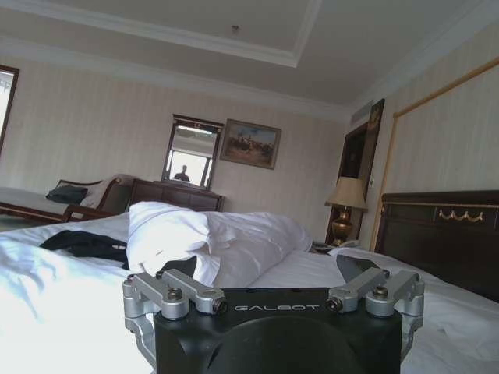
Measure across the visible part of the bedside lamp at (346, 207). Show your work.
Physical size ≈ 55.6 cm
Edge pixels: (341, 177), (351, 230)
Size in the image = √((351 - 341)² + (230 - 177)²) = 54 px
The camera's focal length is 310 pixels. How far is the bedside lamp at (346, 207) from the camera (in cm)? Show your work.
Distance from the camera = focal length × physical size / size in the image = 310 × 55.6 / 54 = 319.2 cm
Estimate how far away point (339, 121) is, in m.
4.495
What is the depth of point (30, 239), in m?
1.082
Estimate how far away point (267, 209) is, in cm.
444.6
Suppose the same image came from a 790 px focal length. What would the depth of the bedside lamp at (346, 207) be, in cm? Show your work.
Distance from the camera = focal length × physical size / size in the image = 790 × 55.6 / 54 = 813.4 cm
